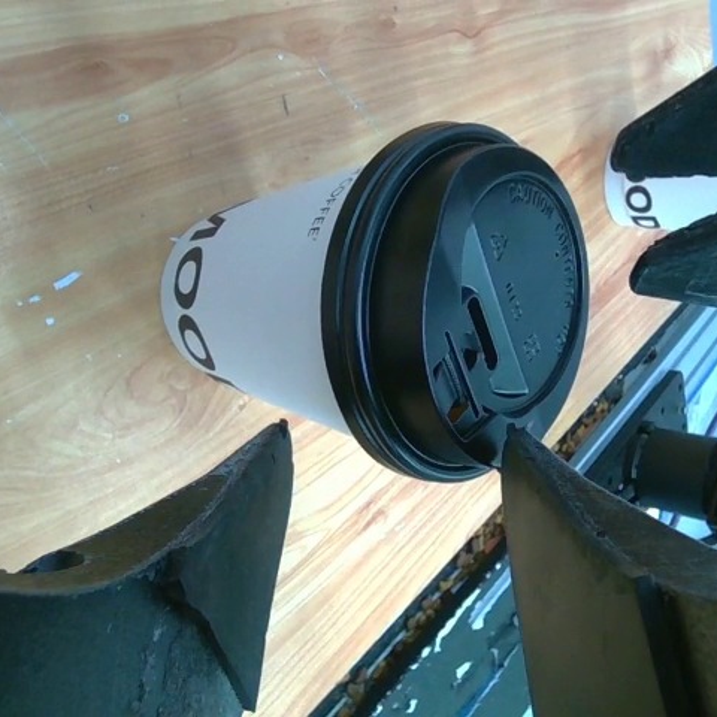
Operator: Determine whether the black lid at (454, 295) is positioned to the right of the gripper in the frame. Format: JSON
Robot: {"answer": true}
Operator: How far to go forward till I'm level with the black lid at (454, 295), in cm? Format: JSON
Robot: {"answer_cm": 2.0}
